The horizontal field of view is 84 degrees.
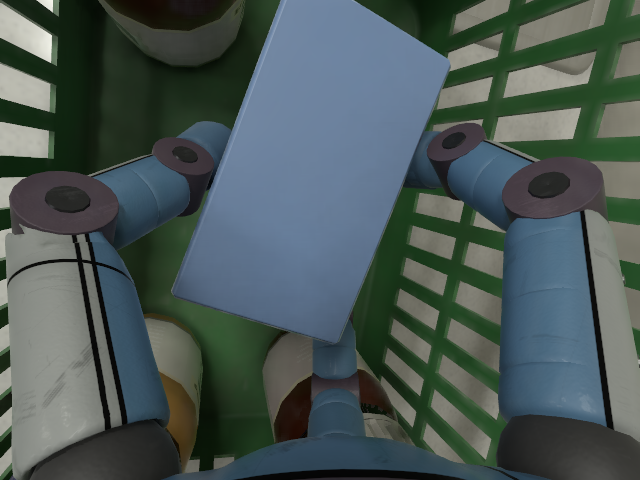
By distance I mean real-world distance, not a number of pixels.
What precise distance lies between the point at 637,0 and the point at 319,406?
43.6cm

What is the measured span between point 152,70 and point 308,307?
208mm

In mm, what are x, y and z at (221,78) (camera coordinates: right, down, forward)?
(-66, -109, 239)

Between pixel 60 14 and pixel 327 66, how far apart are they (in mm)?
178

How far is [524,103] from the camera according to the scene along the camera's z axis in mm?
183

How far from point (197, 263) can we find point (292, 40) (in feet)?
0.20

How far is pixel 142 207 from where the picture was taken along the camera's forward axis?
81 mm

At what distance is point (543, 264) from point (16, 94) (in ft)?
0.94

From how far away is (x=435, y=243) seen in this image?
12.46 inches

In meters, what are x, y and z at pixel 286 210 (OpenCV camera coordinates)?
(-0.009, -0.008, 0.095)

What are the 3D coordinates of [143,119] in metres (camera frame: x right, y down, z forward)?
(-0.115, -0.079, 0.231)

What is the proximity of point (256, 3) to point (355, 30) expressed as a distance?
183mm

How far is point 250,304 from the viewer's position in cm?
9.7

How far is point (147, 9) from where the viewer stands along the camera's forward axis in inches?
5.56

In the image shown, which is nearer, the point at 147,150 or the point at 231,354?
the point at 147,150

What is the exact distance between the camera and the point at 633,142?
0.453 feet

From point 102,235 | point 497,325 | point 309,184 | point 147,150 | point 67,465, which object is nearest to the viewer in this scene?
point 67,465

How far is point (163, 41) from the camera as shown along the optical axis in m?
0.17

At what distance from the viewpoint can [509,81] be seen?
305mm

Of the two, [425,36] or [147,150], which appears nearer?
[147,150]

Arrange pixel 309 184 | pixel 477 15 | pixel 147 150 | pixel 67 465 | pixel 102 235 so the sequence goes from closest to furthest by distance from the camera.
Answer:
pixel 67 465 → pixel 102 235 → pixel 309 184 → pixel 147 150 → pixel 477 15

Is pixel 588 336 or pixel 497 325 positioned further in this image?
pixel 497 325

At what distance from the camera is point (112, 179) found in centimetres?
7.8
